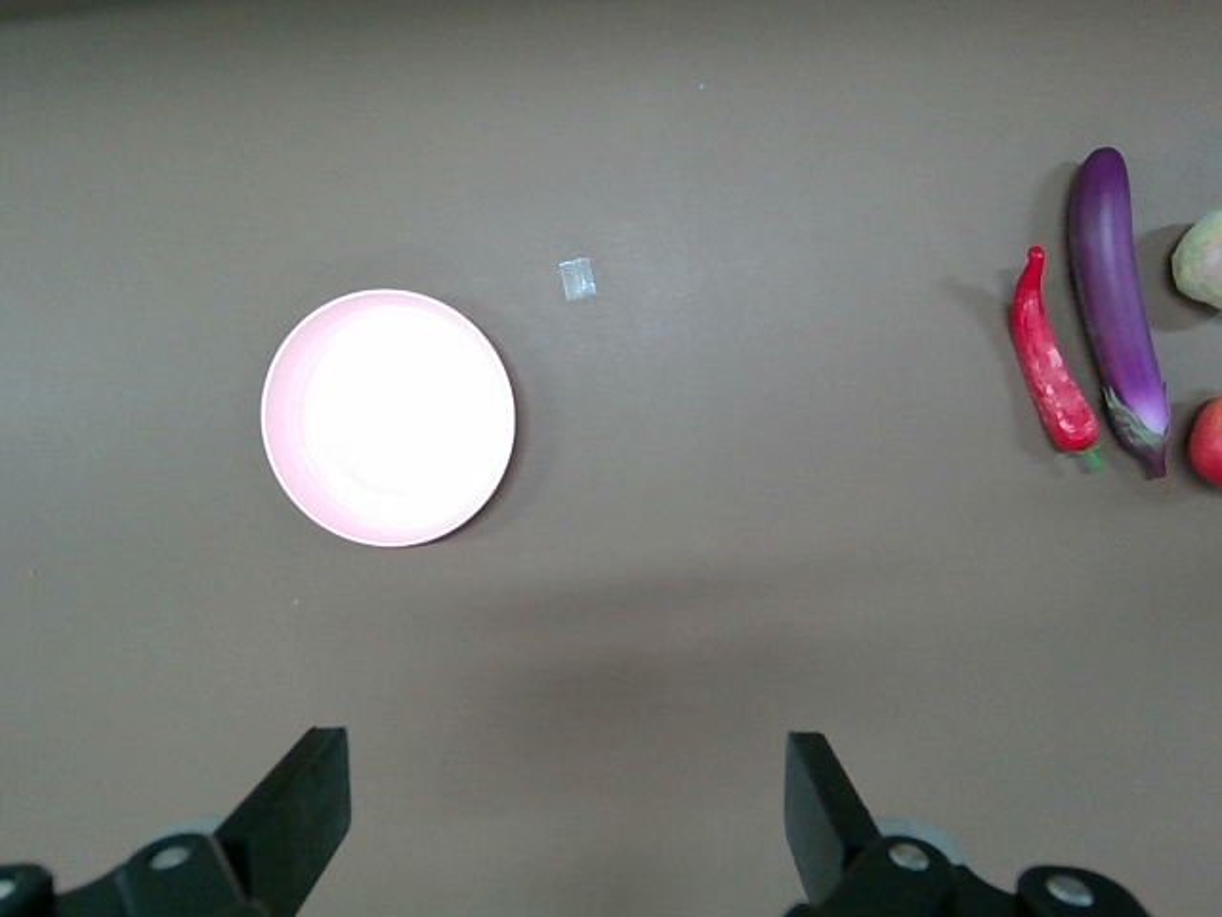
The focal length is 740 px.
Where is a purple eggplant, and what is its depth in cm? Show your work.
Pixel: (1100, 209)
Opposite edges: (1088, 156), (1144, 466)
Apparent size = √((1144 − 1088)² + (466 − 156)²) = 315 px
Actual size ≈ 23.7 cm
Distance from the camera = focal length × actual size ÷ apparent size = 740 × 23.7 ÷ 315 = 55.7 cm
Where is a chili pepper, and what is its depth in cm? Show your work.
Pixel: (1066, 415)
Opposite edges: (1021, 274), (1077, 451)
Apparent size = √((1077 − 1021)² + (451 − 274)²) = 186 px
Actual size ≈ 14.0 cm
Distance from the camera = focal length × actual size ÷ apparent size = 740 × 14.0 ÷ 186 = 55.7 cm
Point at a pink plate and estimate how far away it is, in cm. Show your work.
Pixel: (388, 396)
Opposite edges: (388, 291), (388, 545)
Apparent size = 545 − 291 = 254 px
Actual size ≈ 19.5 cm
Distance from the camera = focal length × actual size ÷ apparent size = 740 × 19.5 ÷ 254 = 56.8 cm
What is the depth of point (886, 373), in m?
0.579
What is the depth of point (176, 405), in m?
0.594
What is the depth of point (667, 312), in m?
0.580
